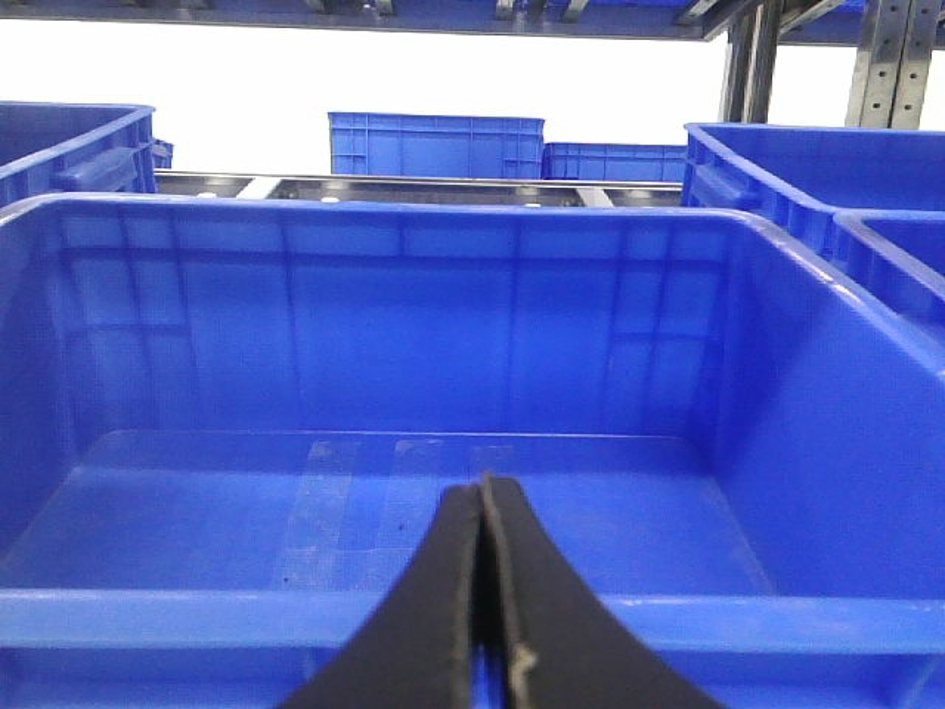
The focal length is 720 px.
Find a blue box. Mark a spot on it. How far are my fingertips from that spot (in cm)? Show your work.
Where the fingertips would meet: pixel (482, 535), depth ≈ 11.7 cm
Blue box: pixel (372, 144), depth ≈ 113.1 cm
Forward = object depth - fingertip depth = 113.1 - 11.7 = 101.4 cm
Right of the fingertips ≈ -16.5 cm
Down from the fingertips ≈ -33.6 cm
Total distance = √(forward² + right² + down²) = √(101.4² + (-16.5)² + (-33.6)²) = 108.1 cm
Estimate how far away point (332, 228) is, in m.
0.41
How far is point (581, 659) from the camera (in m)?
0.07
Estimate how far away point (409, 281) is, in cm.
42.1
